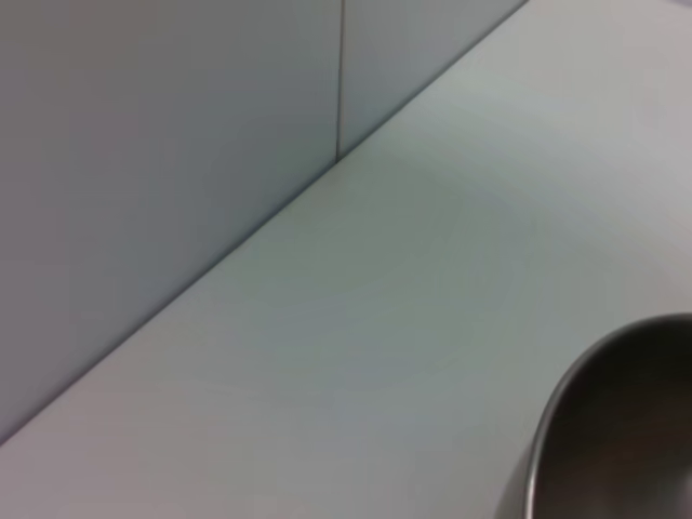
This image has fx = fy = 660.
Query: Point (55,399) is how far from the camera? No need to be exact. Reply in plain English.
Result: By my estimate, point (55,399) is 33 centimeters from the camera.
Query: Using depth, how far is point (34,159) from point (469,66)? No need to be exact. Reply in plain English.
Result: distance from point (34,159) to point (469,66) is roughly 40 centimeters
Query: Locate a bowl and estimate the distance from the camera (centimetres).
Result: (616,434), 27 centimeters
